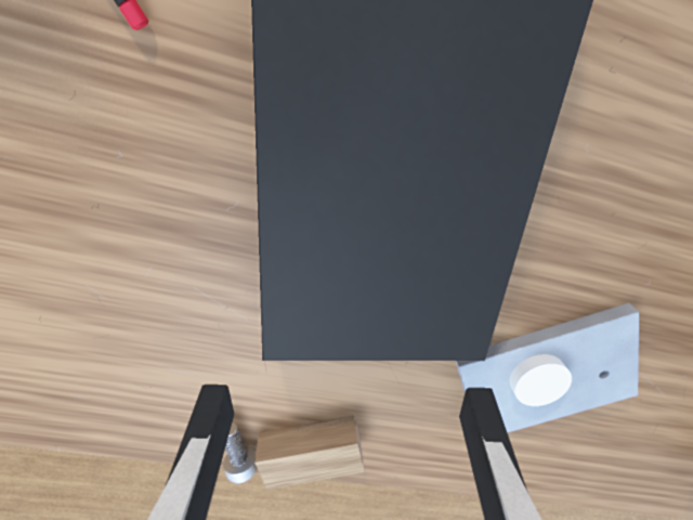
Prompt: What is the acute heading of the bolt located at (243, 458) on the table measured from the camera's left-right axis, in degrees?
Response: 84

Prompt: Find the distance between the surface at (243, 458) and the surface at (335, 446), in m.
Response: 0.066

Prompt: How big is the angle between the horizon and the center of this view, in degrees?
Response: 61

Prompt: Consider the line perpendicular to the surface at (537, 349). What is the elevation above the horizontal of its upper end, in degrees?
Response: 87

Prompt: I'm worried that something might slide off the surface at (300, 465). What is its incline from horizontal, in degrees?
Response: 0

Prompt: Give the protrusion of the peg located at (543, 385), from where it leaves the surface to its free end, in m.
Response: 0.009

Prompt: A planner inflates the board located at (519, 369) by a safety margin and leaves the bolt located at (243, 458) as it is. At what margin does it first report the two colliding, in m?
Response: 0.153

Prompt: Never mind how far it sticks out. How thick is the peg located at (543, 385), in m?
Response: 0.037

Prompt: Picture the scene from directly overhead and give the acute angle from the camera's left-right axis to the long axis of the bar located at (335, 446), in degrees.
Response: 10

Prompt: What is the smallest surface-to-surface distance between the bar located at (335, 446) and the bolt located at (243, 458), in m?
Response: 0.004

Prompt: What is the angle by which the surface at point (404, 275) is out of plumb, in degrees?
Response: 90

